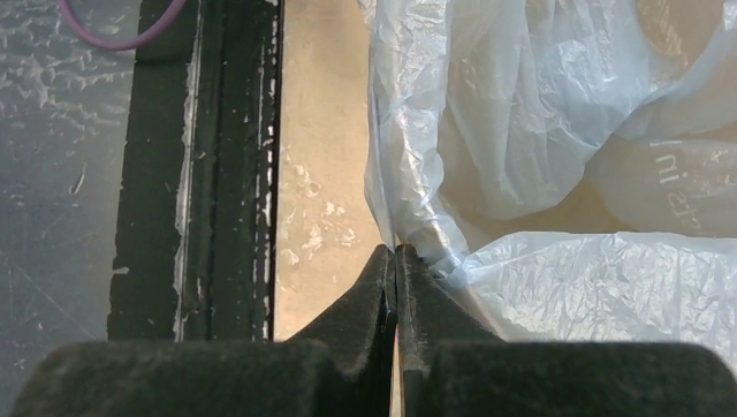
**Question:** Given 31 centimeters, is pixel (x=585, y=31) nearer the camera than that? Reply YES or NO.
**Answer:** YES

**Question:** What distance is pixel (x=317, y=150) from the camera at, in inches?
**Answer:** 14.9 inches

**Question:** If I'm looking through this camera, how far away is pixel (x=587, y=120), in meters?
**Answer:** 0.235 meters

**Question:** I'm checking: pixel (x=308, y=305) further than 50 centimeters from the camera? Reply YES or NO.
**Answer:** NO

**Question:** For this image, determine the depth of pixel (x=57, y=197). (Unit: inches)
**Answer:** 15.0 inches

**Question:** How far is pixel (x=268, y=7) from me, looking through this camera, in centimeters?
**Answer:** 40.3 centimeters

